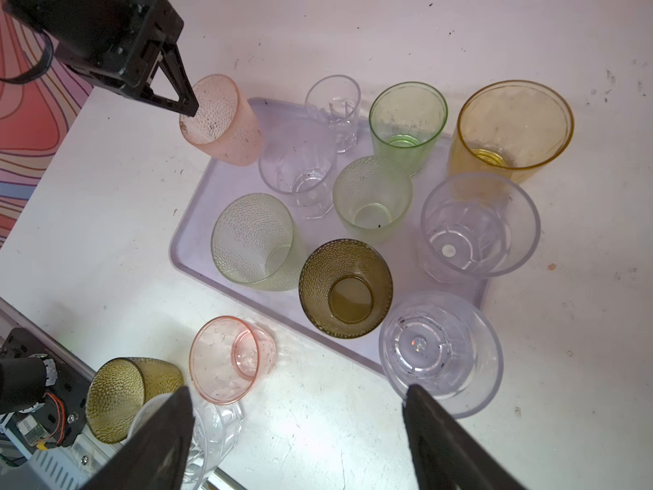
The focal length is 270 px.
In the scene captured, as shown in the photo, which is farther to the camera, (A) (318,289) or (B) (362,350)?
(B) (362,350)

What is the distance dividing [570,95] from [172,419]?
472 mm

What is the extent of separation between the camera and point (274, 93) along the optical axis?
42.3 cm

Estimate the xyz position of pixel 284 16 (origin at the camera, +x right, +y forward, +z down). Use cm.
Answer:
(-7.5, 46.4, -36.7)

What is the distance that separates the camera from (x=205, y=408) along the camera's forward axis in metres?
0.243

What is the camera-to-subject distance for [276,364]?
0.315 meters

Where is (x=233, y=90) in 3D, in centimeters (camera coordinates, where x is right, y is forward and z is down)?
(-9.7, 27.2, -14.9)

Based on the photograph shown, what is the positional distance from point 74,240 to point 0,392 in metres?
0.218

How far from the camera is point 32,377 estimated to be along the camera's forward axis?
0.315 meters

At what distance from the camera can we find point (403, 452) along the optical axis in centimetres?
27.8

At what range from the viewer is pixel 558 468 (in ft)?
0.861

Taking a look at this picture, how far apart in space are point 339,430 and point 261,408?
0.088m

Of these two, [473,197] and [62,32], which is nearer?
[62,32]

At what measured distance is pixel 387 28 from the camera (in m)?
0.421

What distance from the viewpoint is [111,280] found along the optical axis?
1.242 feet

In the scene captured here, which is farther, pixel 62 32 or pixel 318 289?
pixel 318 289

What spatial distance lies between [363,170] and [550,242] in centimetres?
20.4
